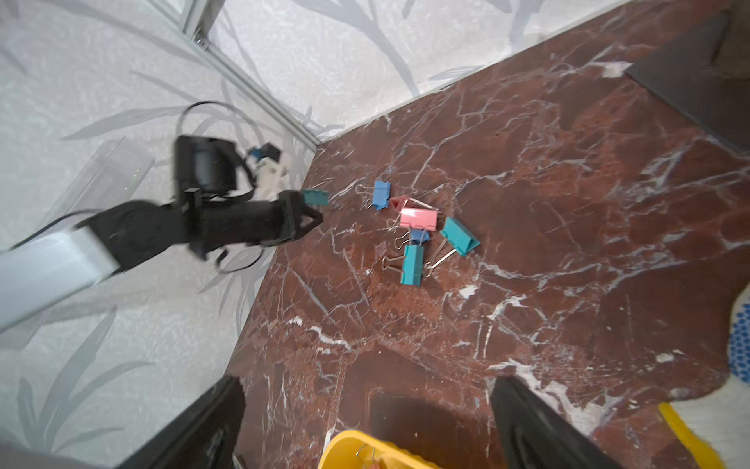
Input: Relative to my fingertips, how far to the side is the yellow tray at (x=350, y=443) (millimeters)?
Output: left: 18 mm
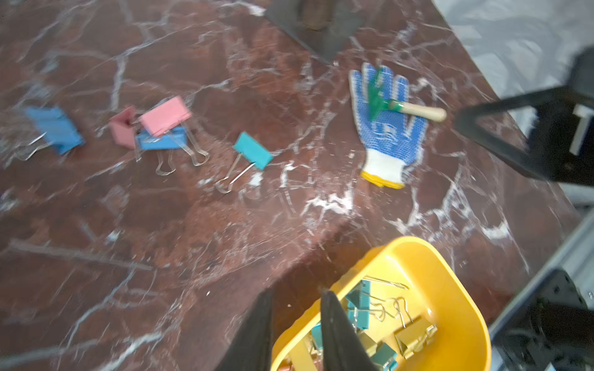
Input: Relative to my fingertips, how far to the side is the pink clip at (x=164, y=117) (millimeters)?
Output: left: 158 mm
